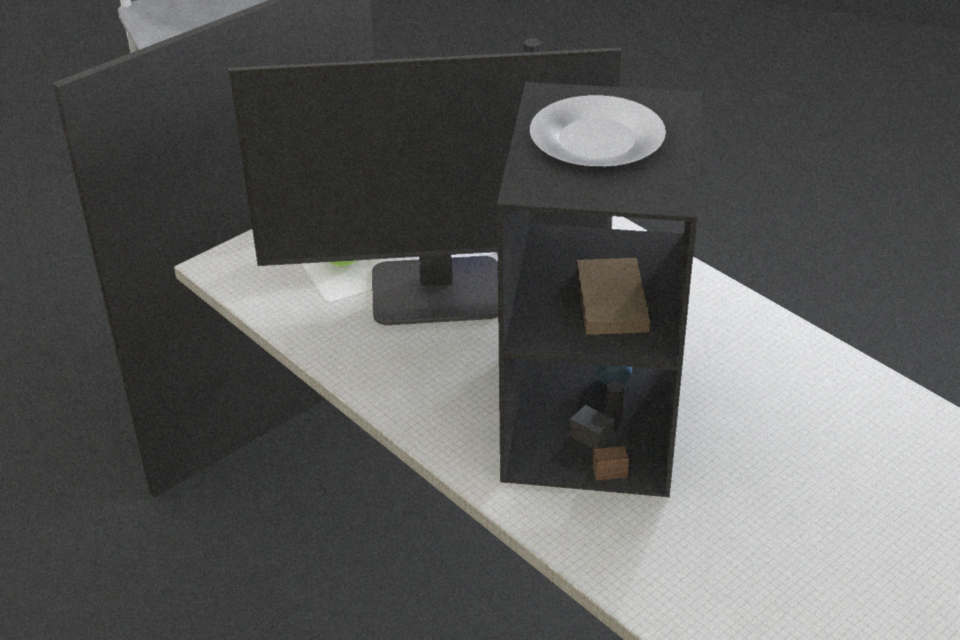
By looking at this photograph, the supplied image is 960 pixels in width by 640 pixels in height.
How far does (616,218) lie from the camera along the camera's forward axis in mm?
2547

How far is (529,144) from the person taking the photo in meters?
1.831

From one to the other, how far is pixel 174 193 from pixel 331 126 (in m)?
0.711

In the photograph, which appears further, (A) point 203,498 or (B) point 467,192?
(A) point 203,498

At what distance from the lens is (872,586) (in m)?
1.870

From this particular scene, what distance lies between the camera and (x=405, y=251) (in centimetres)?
232.0

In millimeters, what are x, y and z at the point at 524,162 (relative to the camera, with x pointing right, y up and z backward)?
(57, 203, -1798)

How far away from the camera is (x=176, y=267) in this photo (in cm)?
245.5

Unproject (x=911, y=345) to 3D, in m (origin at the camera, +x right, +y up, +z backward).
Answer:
(1.080, -0.064, -3.492)

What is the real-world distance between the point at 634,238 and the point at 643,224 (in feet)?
6.116

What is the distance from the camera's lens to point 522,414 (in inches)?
84.00

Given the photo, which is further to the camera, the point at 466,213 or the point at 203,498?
the point at 203,498

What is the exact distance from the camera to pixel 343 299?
237.4 cm

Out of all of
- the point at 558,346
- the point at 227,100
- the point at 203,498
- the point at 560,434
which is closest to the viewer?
the point at 558,346

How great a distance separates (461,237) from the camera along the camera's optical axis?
2311 millimetres

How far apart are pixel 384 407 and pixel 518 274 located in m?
0.329

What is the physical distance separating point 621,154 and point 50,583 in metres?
1.752

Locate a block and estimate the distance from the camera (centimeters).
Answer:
(591, 427), 205.6 centimeters

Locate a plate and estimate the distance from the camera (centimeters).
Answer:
[597, 130], 184.8 centimeters
